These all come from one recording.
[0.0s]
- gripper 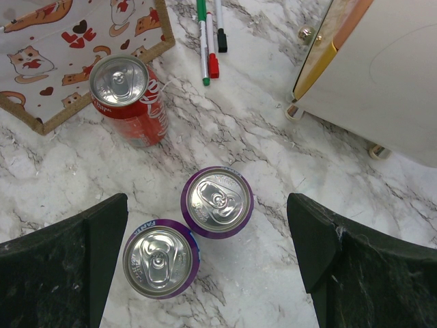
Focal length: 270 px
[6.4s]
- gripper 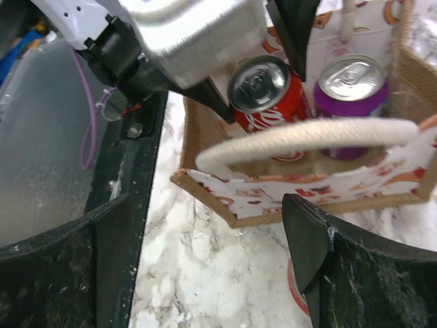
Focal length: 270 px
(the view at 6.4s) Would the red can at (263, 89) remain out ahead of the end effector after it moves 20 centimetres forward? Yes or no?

no

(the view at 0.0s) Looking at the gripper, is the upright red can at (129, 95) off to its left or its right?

left

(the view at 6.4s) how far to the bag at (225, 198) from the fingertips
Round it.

roughly 11 centimetres

